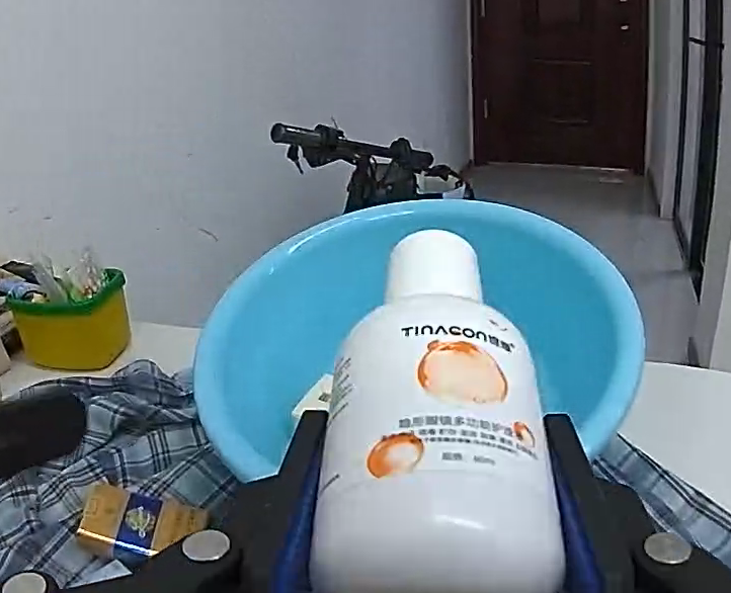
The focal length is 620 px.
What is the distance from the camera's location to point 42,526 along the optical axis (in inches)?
14.83

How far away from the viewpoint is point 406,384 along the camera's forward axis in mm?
97

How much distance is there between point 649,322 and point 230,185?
57.04 inches

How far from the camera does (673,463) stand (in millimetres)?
417

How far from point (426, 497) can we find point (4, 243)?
90.5 centimetres

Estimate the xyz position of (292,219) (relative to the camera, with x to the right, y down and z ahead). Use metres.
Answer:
(-0.181, -0.189, 1.523)

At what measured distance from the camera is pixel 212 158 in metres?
1.222

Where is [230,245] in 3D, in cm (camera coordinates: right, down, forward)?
(-29.1, -10.8, 131.7)

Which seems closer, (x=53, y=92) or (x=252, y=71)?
(x=53, y=92)

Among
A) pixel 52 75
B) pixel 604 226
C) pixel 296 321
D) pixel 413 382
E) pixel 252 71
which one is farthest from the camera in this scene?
pixel 604 226

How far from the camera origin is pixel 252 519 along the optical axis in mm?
84

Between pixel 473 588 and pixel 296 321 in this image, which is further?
pixel 296 321

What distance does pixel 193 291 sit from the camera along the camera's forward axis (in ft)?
4.004

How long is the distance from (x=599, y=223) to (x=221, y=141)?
218.9cm

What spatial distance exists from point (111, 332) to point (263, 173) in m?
0.854

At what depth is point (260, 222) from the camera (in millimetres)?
1407

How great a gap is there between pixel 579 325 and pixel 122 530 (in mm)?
342

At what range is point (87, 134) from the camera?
0.921 meters

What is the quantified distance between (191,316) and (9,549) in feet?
2.889

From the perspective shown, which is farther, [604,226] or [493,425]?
[604,226]

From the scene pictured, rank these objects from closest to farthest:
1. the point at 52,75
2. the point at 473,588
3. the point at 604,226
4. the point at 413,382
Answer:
the point at 473,588, the point at 413,382, the point at 52,75, the point at 604,226

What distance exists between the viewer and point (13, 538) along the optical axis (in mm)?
365

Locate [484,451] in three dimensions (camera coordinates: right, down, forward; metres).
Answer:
(0.017, 0.022, 0.086)
